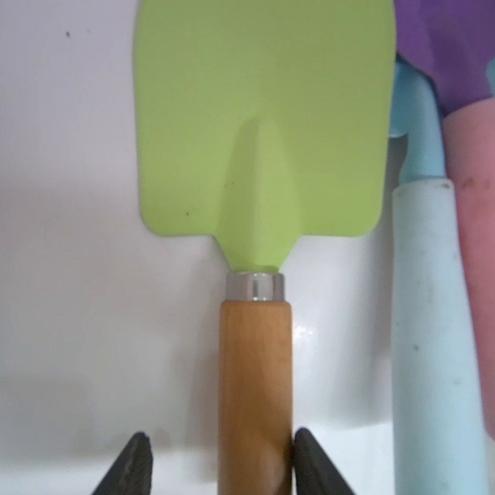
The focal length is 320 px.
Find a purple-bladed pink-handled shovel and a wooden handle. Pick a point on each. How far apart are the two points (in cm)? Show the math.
Purple-bladed pink-handled shovel: at (460, 17), depth ≈ 9.7 cm
Wooden handle: at (256, 325), depth ≈ 8.7 cm
Difference across the image ≈ 10.7 cm
Depth difference = 9.7 - 8.7 = 1.0 cm
Distance = sqrt(difference across the image^2 + depth difference^2) = sqrt(10.7^2 + 1.0^2) = 10.7 cm
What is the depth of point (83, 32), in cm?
9.1
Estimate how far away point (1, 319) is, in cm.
9.8
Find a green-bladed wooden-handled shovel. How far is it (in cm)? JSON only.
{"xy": [263, 64], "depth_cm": 9.2}
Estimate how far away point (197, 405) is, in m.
0.113
